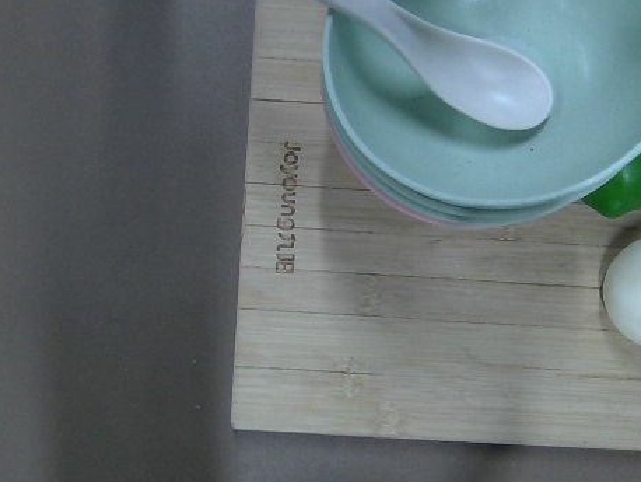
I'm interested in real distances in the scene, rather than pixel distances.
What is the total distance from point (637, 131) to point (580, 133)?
3.5cm

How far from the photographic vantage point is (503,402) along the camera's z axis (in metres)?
0.35

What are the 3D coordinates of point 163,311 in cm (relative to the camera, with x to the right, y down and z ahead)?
(-8.7, 3.9, 35.7)

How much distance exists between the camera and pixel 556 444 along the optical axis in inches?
13.82

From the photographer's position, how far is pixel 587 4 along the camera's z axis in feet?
0.92

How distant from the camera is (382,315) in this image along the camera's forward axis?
1.150 ft

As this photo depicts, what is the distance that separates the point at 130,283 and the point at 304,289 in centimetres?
9.7

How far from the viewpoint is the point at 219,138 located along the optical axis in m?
0.36

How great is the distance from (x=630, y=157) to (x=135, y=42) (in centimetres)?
26.2

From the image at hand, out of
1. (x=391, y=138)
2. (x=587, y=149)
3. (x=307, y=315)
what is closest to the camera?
(x=587, y=149)

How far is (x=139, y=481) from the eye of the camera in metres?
0.35

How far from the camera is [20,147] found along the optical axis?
35.8cm

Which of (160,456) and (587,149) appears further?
(160,456)

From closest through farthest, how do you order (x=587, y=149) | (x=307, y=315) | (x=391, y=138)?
1. (x=587, y=149)
2. (x=391, y=138)
3. (x=307, y=315)

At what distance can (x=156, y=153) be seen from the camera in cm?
35.9

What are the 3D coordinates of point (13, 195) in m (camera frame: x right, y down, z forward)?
(-0.171, -0.025, 0.357)

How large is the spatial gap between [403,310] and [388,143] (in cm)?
10.6

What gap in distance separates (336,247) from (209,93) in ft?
0.37

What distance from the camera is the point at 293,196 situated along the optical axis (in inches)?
13.80

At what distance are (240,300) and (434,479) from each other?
146 mm

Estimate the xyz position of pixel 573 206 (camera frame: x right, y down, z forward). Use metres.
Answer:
(0.138, -0.019, 0.357)

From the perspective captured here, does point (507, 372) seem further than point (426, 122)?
Yes
